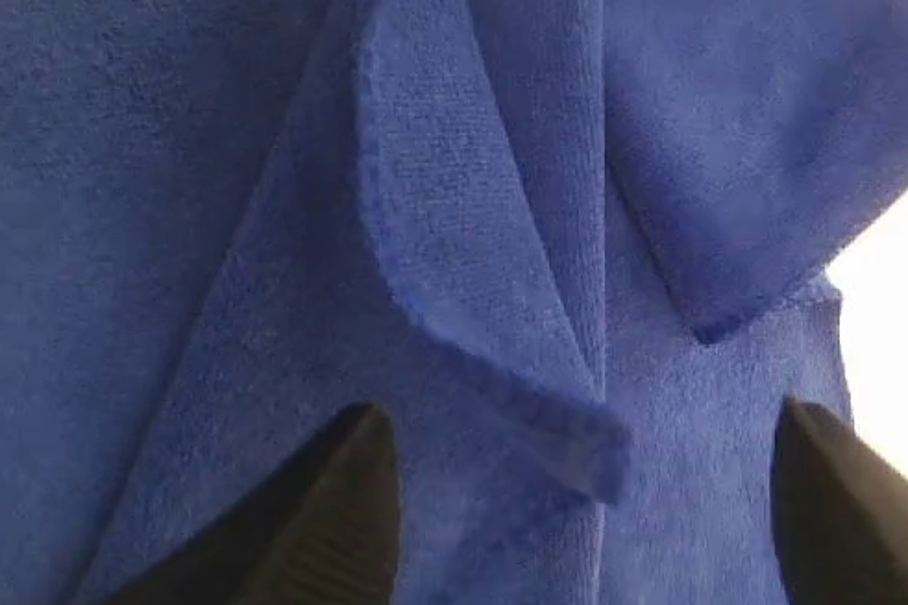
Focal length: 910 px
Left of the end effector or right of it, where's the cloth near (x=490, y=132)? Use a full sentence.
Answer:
The cloth near (x=490, y=132) is positioned to the gripper's left.
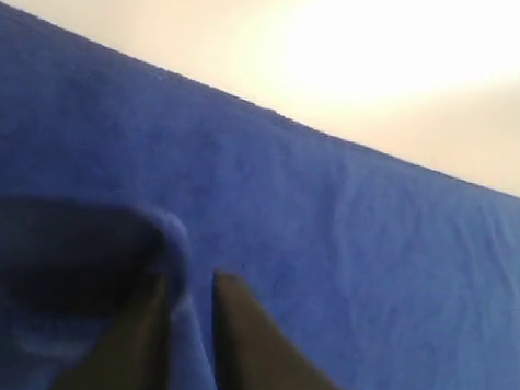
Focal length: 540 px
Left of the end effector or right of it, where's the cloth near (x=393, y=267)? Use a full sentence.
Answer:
The cloth near (x=393, y=267) is positioned to the gripper's right.
